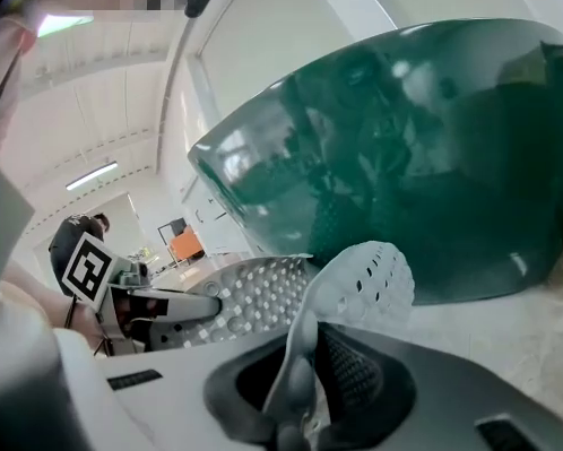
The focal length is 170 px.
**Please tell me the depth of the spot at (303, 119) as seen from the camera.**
It's about 26.4 cm away.

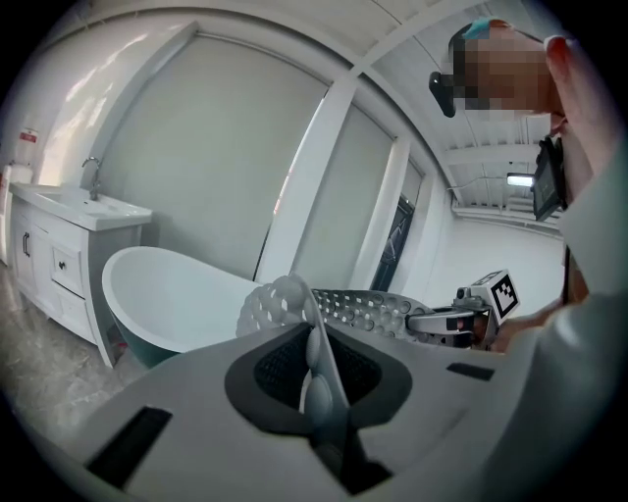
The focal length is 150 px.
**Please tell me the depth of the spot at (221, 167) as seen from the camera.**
It's about 87.9 cm away.

